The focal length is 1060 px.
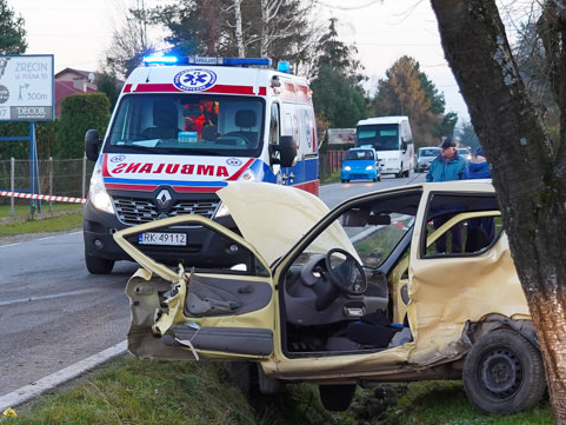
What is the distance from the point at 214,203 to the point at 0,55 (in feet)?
58.2

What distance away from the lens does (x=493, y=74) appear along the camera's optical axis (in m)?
4.09

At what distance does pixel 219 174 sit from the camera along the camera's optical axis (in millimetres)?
12165

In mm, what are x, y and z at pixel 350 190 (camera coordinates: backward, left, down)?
(-41334, -2585, -863)

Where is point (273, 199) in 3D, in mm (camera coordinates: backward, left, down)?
(-7797, 71, -95)

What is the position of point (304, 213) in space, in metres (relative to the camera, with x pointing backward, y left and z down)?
(-7.90, -0.16, 0.01)

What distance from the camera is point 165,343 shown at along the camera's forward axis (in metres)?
6.81

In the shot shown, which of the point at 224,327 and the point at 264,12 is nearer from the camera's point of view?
the point at 224,327

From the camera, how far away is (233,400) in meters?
7.27

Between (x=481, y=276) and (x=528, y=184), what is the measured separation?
289 centimetres

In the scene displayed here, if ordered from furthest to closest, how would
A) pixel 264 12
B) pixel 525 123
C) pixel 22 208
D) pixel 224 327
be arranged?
pixel 264 12
pixel 22 208
pixel 224 327
pixel 525 123

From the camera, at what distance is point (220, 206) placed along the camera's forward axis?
38.0 feet

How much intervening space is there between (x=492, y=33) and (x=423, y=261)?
9.87 feet

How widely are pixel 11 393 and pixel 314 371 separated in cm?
196

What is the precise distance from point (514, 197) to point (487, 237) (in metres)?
3.72

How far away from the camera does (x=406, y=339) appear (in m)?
6.91

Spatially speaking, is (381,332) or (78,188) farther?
(78,188)

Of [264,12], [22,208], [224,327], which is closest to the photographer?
[224,327]

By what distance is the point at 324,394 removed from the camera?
765 centimetres

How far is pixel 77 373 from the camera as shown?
729cm

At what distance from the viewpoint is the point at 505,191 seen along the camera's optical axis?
165 inches

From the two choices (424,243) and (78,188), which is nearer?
(424,243)

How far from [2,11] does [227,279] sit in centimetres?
5444
